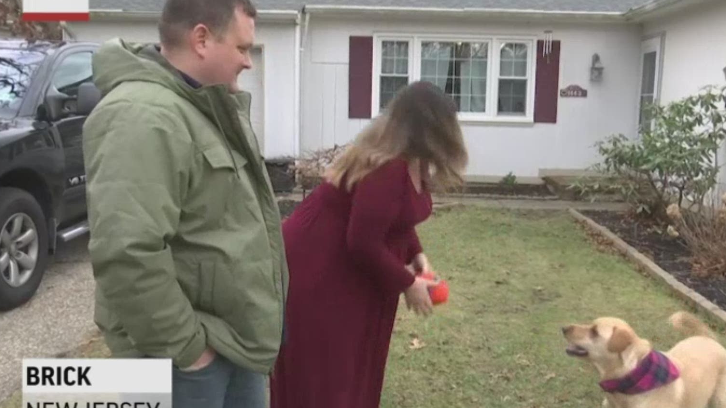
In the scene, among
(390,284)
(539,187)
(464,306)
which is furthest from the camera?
(539,187)

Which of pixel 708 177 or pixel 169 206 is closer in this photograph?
pixel 169 206

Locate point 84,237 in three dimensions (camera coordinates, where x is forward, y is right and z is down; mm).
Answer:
(7032, -2966, 361)

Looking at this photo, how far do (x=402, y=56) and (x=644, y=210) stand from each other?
5.24 metres

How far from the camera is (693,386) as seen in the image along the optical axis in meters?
2.69

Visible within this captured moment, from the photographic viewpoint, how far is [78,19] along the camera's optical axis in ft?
35.3

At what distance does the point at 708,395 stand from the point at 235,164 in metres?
2.35

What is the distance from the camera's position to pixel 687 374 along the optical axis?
8.89 ft

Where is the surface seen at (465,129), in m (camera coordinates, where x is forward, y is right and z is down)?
(11.61, 1.86, -1.35)

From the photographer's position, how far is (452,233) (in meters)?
7.92

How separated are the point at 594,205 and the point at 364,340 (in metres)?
8.17

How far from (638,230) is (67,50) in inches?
264

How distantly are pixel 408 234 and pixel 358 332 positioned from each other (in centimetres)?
45

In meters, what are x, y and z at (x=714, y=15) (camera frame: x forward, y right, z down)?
(8.76, 4.89, -2.63)

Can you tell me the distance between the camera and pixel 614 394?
2597 mm

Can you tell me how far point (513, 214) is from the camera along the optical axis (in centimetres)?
922

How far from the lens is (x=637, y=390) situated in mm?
2516

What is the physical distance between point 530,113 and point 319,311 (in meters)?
9.76

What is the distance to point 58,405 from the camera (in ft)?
8.08

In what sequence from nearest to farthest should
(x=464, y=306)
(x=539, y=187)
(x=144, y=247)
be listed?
(x=144, y=247), (x=464, y=306), (x=539, y=187)

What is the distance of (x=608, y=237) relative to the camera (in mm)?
7525

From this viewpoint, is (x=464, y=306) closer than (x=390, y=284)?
No

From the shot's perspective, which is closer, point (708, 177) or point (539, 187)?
point (708, 177)
